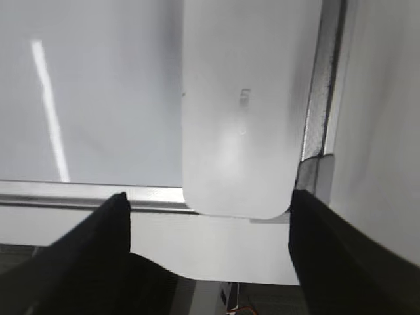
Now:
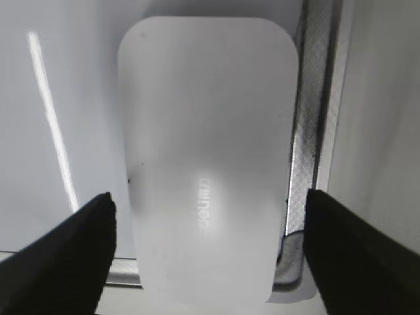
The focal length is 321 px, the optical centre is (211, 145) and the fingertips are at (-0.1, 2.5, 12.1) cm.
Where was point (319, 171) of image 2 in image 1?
[332, 101]
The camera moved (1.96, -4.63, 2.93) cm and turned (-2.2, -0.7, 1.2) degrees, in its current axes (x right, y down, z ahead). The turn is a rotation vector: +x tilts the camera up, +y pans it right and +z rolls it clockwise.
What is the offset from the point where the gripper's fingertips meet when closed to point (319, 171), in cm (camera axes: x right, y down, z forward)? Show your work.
Same point in image 1: (332, 101)
Lens distortion: small
Without the rotation = (332, 101) rotated by (2.2, 0.7, -1.2) degrees = (336, 86)
Parallax in y = 86 - 171 = -85 px
Pixels from centre = 86 - 145 = -59 px
Depth = (focal length * move down - pixels from centre * move ahead) / parallax = (321 * (-4.63) - (-59) * 2.93) / (-85) = (-1486.23 - (-172.87)) / (-85) = -1313.36 / (-85) = 15.5 cm
Right of the camera = (x - centre x) * depth / focal length = (319 - 211) * 15.5 / 321 = 5.2 cm
Down from the camera = (y - centre y) * depth / focal length = (171 - 145) * 15.5 / 321 = 1.3 cm
Offset = (right, down, depth) - fingertips = (5.2, 1.3, 15.5) - (-0.1, 2.5, 12.1) = (5.3, -1.2, 3.4) cm
Between the fingers? no
